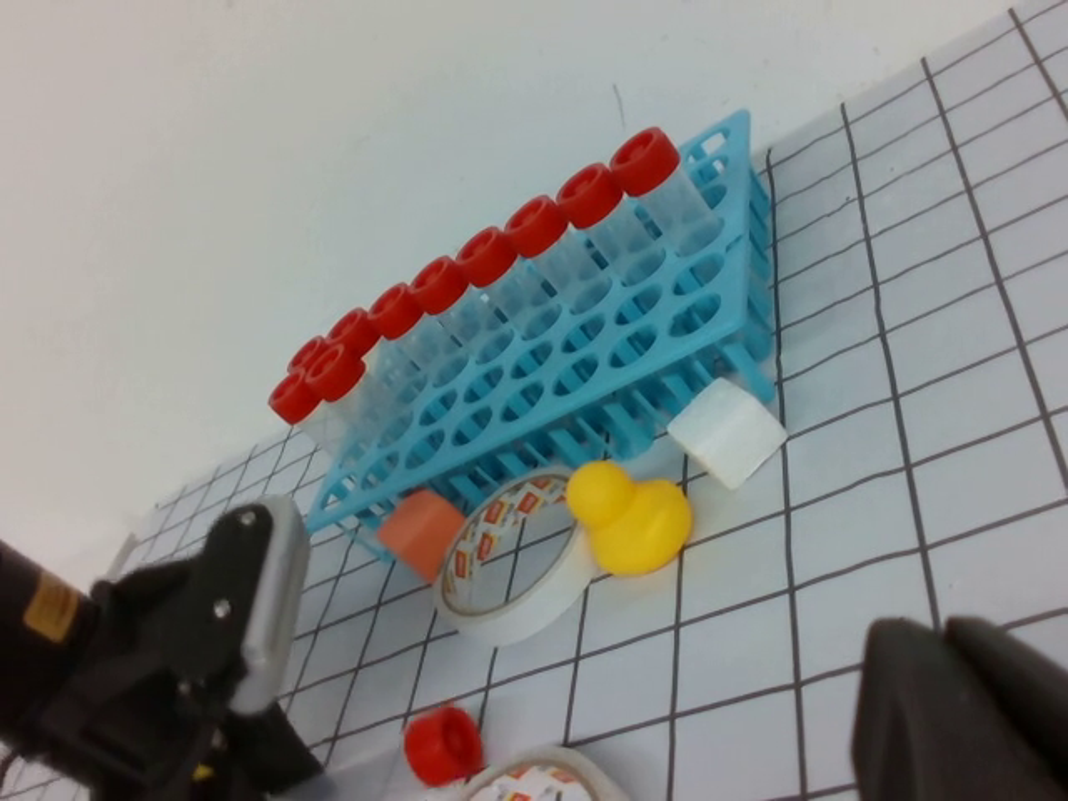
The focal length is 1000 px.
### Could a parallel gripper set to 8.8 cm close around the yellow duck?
yes

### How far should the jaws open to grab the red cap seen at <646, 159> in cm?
3 cm

